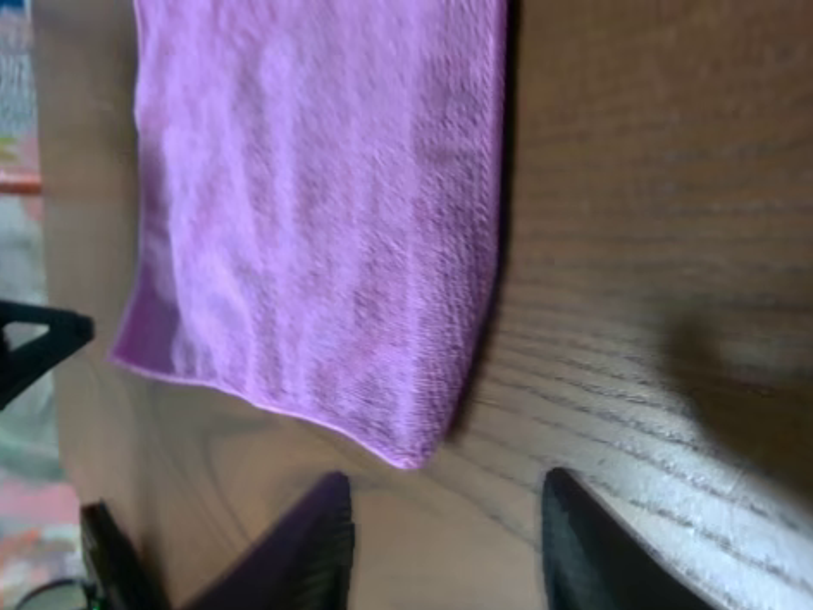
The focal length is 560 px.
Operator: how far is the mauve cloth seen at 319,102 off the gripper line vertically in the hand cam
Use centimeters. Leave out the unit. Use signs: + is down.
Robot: -5.6
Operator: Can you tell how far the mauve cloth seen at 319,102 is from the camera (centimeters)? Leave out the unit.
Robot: 19.3
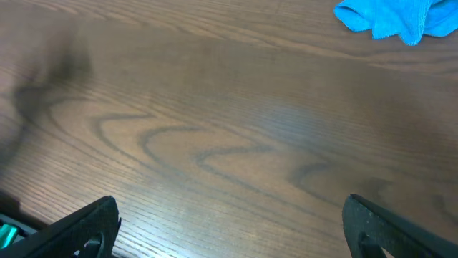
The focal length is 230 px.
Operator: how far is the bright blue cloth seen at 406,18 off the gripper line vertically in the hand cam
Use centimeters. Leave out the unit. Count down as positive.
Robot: -7.8
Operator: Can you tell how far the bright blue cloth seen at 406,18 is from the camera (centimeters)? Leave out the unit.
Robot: 35.9
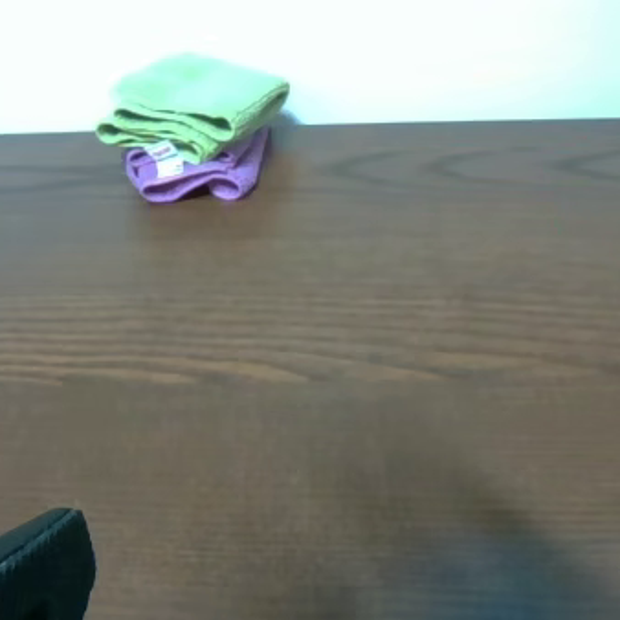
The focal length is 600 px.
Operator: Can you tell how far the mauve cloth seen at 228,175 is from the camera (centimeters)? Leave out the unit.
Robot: 46.3
